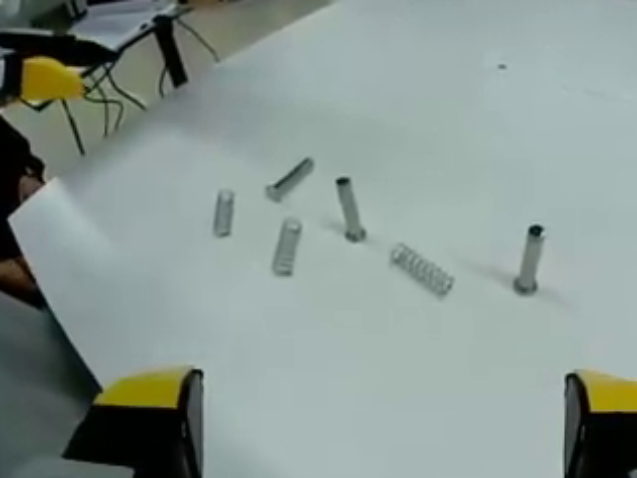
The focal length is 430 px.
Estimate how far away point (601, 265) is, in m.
0.290
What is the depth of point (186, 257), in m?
0.355
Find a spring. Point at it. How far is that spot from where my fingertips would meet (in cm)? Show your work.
Where the fingertips would meet: pixel (388, 387), depth ≈ 12.5 cm
Spring: pixel (406, 259), depth ≈ 31.4 cm
Ahead = object depth − fingertip depth = 31.4 − 12.5 = 18.9 cm
Right of the fingertips ≈ 1.9 cm
Down from the fingertips ≈ -1.2 cm
Distance = √(ahead² + right² + down²) = √(18.9² + 1.9² + (-1.2)²) = 19.0 cm
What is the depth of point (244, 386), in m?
0.254
